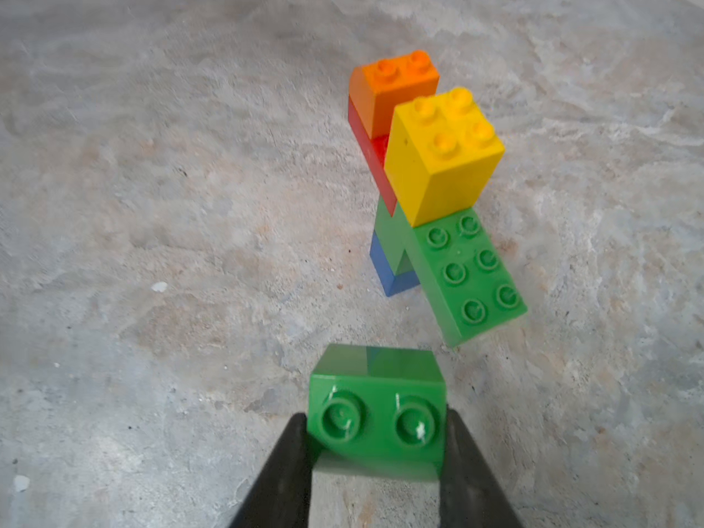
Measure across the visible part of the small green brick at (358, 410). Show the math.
True size ≈ 3.2 cm
Edges: (308, 406), (445, 417)
Apparent size = √((445 - 308)² + (417 - 406)²) = 137 px
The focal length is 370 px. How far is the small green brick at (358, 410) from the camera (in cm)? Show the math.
Depth = focal length · true size / apparent size = 370 · 3.2 / 137 = 8.6 cm
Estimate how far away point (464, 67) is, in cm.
35.9
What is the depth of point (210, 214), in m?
0.27
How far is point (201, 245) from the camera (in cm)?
26.3
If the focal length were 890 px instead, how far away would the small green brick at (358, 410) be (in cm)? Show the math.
Depth = focal length · true size / apparent size = 890 · 3.2 / 137 = 20.8 cm
